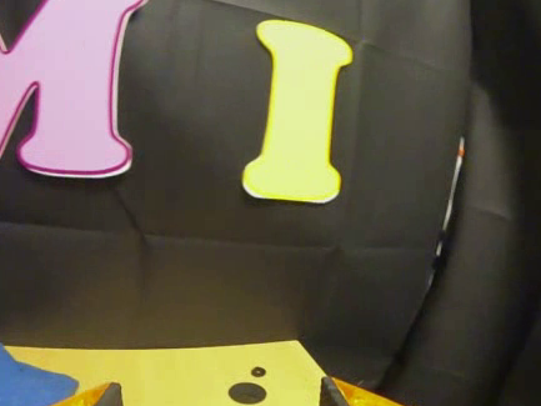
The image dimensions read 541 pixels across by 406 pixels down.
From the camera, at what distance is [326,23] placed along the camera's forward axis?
58.2cm

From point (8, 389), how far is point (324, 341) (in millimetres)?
558

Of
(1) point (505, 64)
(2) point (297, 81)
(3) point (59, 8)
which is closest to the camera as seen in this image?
(3) point (59, 8)

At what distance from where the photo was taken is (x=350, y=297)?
70.8 centimetres

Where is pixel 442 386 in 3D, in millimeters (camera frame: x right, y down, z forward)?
(377, 418, 697)

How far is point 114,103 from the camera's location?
46.6cm

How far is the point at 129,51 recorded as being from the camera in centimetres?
46.4

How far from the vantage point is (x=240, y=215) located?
22.70 inches

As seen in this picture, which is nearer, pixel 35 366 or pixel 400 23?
pixel 35 366

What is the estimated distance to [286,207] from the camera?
60.4 cm

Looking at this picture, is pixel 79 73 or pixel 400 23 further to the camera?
pixel 400 23

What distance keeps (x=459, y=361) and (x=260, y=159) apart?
1.955 ft

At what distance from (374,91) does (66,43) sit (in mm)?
477

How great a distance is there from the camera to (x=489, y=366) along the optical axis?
63.4 centimetres

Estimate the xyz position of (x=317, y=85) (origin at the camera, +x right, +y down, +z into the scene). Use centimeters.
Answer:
(7.7, -20.3, 58.7)

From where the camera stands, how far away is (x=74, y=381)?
0.448 m

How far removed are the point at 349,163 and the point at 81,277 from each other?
1.495ft

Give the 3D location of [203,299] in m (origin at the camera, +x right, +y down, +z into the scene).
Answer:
(-0.103, 0.170, 0.596)

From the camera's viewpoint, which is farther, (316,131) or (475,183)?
(475,183)

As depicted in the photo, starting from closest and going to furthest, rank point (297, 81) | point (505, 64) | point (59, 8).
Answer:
point (59, 8) < point (297, 81) < point (505, 64)

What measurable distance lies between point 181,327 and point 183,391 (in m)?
0.136

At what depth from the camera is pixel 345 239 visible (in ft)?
2.179

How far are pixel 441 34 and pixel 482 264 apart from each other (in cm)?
51.1
